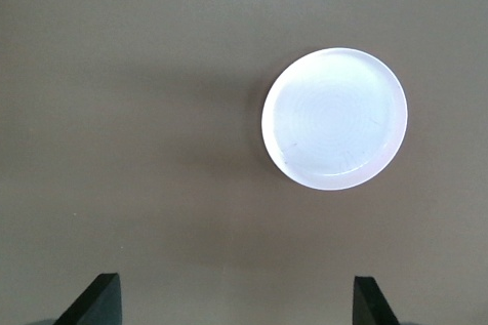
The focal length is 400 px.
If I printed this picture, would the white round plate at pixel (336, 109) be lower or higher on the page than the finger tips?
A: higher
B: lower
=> A: higher
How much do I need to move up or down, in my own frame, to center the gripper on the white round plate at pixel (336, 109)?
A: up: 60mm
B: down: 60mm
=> A: up: 60mm
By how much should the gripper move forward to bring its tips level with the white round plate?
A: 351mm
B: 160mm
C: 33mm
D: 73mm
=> A: 351mm
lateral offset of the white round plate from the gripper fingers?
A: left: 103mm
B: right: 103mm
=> B: right: 103mm
